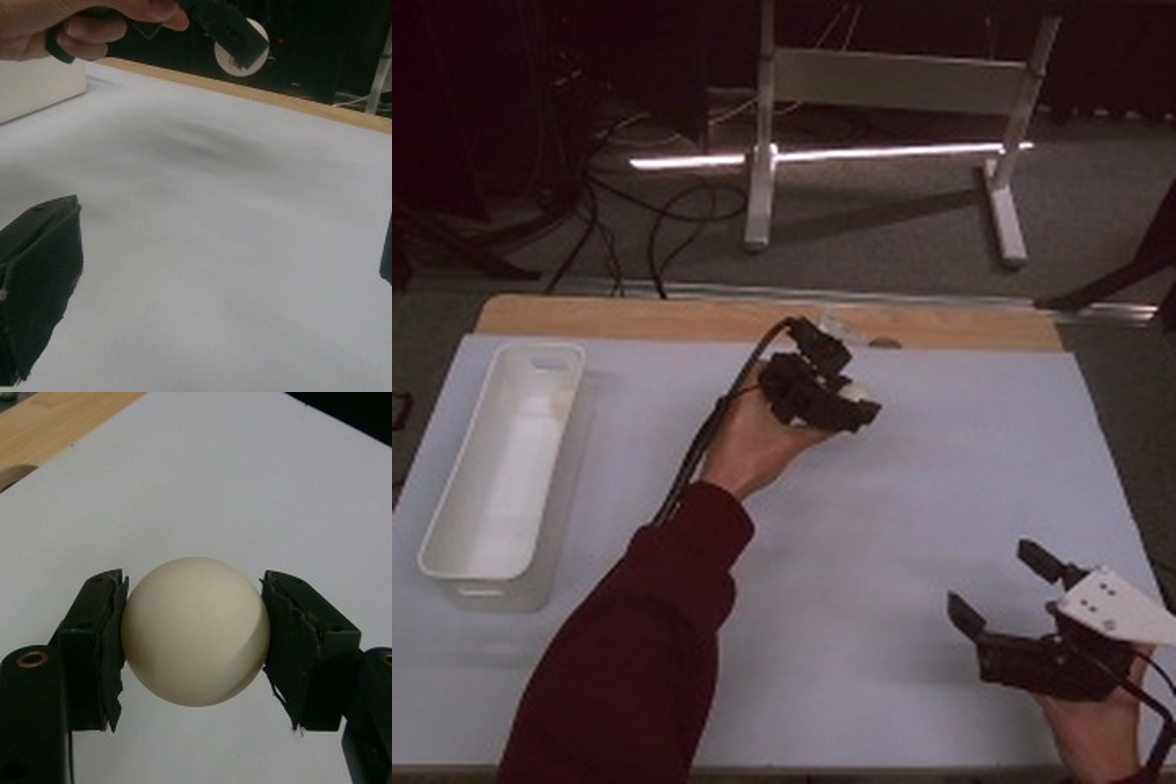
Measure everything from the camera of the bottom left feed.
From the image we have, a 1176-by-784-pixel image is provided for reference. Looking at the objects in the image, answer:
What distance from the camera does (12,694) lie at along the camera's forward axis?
0.201ft

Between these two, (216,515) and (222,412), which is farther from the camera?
(222,412)

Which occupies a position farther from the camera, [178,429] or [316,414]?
[316,414]

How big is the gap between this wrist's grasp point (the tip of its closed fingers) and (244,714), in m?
0.121

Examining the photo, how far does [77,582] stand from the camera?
231 mm

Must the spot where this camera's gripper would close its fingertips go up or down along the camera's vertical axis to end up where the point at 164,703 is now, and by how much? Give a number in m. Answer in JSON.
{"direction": "down", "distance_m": 0.059}

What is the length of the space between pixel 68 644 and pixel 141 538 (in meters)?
0.188

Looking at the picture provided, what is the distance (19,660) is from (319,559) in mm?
244

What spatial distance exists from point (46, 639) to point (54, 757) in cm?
17.4

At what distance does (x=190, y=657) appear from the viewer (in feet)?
0.285

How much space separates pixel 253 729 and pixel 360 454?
0.270 m

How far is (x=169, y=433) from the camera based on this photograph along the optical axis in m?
0.315

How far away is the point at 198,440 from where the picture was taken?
317 millimetres

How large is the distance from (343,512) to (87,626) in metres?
0.276

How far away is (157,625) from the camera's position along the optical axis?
9.0cm

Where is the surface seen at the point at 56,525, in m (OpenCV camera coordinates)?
(-0.102, -0.046, 0.250)

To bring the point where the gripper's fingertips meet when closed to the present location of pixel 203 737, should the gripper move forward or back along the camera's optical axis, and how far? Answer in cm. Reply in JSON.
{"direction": "forward", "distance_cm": 8.6}

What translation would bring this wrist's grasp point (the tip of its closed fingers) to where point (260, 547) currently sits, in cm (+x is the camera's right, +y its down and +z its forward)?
(4.9, -3.7, 15.7)

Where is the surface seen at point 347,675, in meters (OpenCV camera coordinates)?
(0.027, 0.016, 0.068)

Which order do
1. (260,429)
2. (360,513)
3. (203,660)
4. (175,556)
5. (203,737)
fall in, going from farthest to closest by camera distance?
(260,429)
(360,513)
(175,556)
(203,737)
(203,660)

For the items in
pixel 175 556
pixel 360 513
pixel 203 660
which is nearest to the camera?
pixel 203 660

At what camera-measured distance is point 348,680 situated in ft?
0.224

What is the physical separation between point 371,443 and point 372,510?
0.279ft

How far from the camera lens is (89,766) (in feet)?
0.595

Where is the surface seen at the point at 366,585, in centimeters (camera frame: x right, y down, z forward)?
(12.3, -0.2, 27.1)

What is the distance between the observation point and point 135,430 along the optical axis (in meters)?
0.311

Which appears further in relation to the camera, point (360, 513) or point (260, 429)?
point (260, 429)
